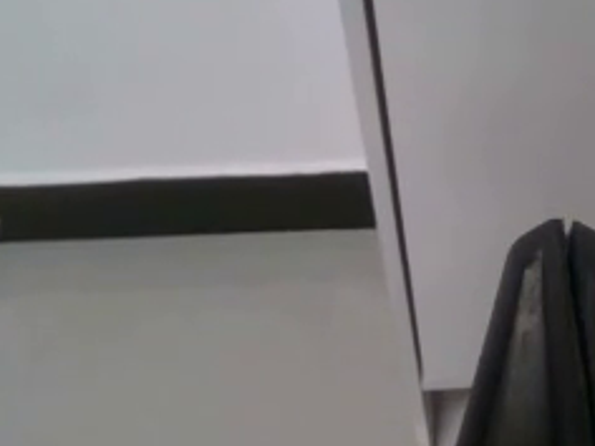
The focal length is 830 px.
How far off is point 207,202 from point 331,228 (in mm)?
89

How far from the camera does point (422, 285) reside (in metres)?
0.35

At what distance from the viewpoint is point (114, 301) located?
2.055ft

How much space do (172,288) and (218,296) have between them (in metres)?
0.03

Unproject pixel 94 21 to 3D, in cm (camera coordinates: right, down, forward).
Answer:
(-11.5, -11.8, 53.6)

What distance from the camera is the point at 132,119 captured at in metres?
0.59

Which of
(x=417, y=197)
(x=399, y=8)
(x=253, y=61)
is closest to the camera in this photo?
(x=399, y=8)

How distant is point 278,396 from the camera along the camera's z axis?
0.56 m

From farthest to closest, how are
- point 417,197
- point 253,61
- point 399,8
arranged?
point 253,61 → point 417,197 → point 399,8

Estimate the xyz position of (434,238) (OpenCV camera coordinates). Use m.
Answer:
(0.055, 0.006, 0.331)

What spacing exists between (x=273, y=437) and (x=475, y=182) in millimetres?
291

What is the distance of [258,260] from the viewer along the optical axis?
62.7 centimetres

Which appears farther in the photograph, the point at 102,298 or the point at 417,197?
the point at 102,298

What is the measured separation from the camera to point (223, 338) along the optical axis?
59.1 cm

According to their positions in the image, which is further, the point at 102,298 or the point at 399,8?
the point at 102,298

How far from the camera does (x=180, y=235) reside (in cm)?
65.0

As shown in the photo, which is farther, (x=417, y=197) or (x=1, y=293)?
(x=1, y=293)

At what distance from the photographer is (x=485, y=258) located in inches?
13.30

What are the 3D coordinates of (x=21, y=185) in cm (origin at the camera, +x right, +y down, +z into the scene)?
(-18.6, -2.4, 63.4)

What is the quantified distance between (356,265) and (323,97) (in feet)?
0.42

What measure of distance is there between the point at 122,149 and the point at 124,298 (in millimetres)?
105

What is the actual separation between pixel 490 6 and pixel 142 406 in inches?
15.87

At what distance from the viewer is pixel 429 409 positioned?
1.474 ft
